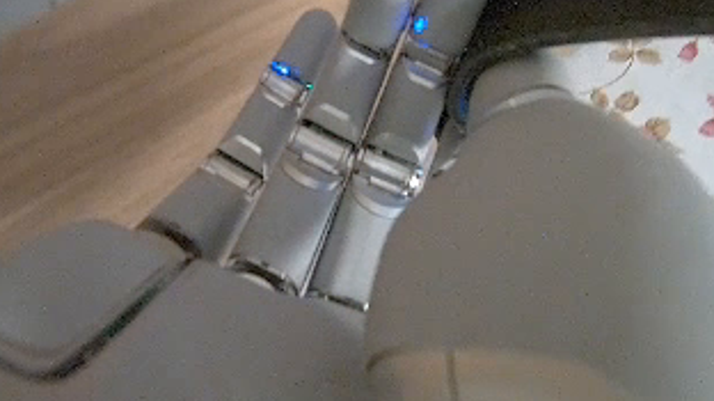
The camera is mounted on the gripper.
depth of the spot at (278, 221)
It's 10.1 centimetres away.
Quick one: depth of the spot at (10, 53)?
Maybe 19.4 centimetres.
Let me check the distance from the spot at (72, 182) to the spot at (10, 53).
7.1 centimetres
Judging from the image, how far is the spot at (339, 161) from the spot at (101, 147)?
Estimated: 18.3 centimetres.
